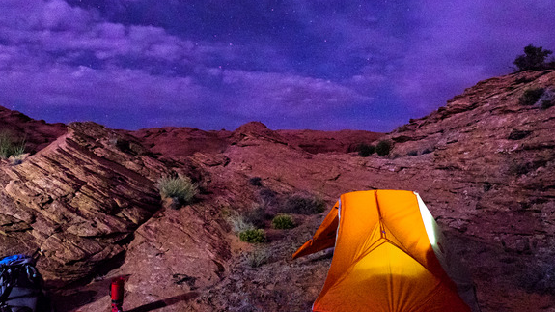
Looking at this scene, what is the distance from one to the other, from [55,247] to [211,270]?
361 cm

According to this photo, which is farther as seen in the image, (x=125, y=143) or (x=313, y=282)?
(x=125, y=143)

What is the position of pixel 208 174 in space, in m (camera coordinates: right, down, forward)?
(-3.14, 0.85, 14.73)

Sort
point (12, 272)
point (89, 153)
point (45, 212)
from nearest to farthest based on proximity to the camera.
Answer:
1. point (12, 272)
2. point (45, 212)
3. point (89, 153)

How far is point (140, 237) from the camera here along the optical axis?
8.43 metres

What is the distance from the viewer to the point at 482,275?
7.14 m

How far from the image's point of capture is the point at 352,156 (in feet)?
66.4

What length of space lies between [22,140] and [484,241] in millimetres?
19694

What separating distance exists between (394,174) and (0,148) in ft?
51.9

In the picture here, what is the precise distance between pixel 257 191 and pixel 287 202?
1.80m

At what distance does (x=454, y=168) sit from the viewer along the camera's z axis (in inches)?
524

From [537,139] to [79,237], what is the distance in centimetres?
1373

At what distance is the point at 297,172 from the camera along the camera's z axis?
54.4ft

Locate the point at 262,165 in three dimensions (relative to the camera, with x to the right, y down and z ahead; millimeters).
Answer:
(-861, 535, 17265)

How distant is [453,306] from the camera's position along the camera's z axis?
5.18 meters

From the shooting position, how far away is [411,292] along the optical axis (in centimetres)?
539

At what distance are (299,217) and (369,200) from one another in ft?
17.4

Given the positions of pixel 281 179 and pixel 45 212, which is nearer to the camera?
pixel 45 212

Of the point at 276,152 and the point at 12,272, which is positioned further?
the point at 276,152

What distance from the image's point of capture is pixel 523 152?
11566 millimetres

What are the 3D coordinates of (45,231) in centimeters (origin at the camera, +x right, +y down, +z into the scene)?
(-548, 178, 718)

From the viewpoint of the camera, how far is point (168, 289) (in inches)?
260

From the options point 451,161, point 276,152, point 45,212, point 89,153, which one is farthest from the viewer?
point 276,152
